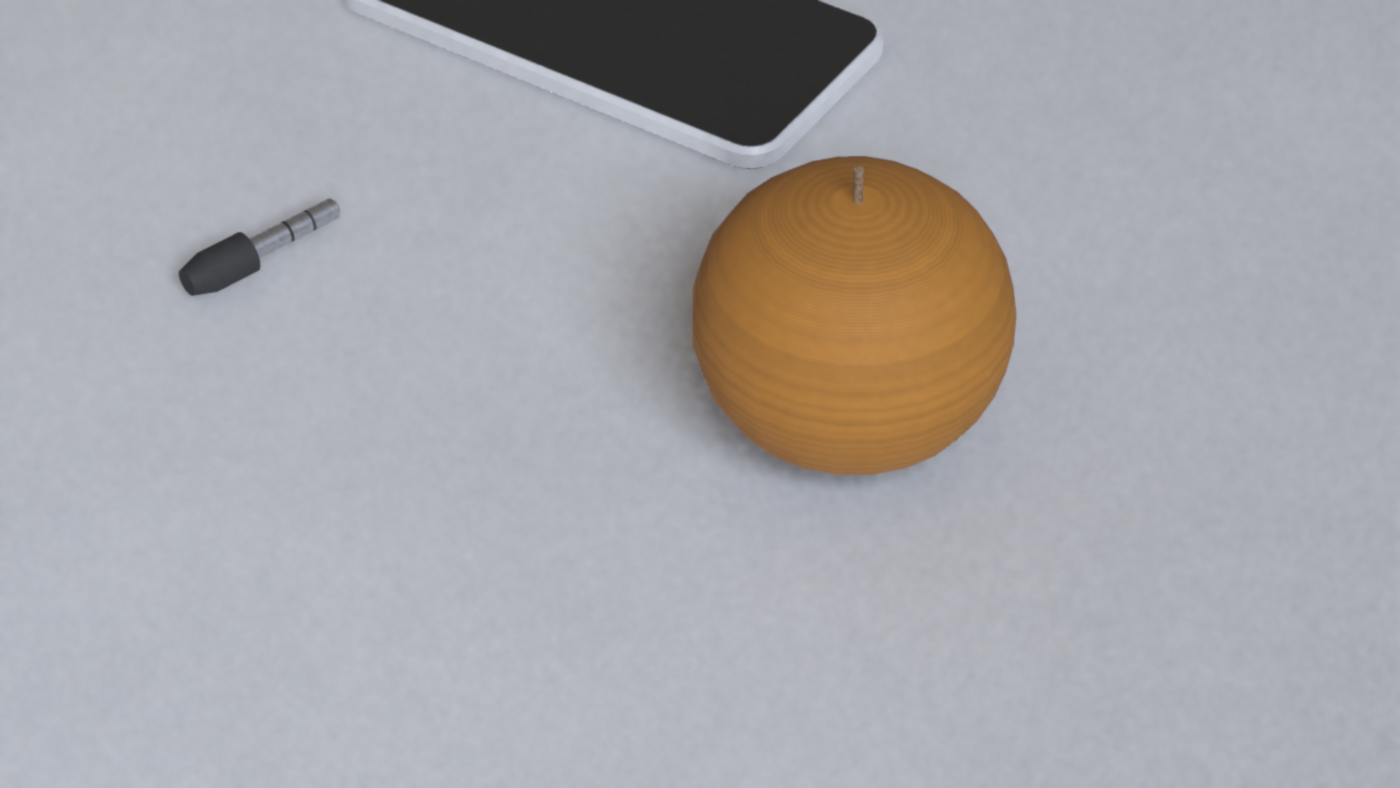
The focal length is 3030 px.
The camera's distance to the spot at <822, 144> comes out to 35.1 inches.
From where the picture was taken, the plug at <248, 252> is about 33.2 inches away.
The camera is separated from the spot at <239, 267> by 33.1 inches.
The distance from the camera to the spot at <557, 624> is 29.7 inches.
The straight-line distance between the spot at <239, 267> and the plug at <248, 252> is 0.2 inches.
